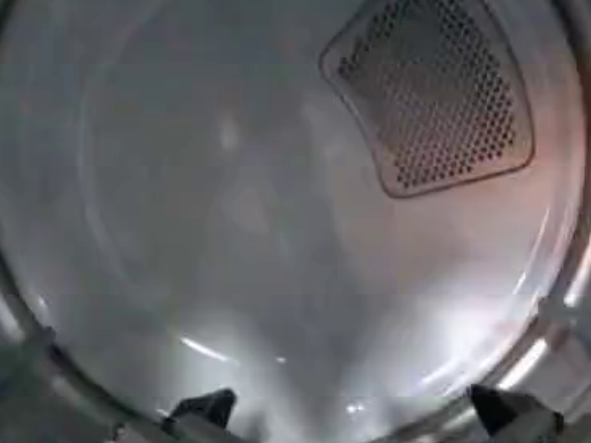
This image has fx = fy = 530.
How far from the camera would you say the dark perforated vent panel at (x=430, y=75) is? Use mm. Digits only.
530
how far away is the shiny steel drum back wall at (x=209, y=192) from the camera in this shot
Use mm. Digits only.
564
what is distance of the point at (x=84, y=104) to the camera
Use mm. Digits only.
535
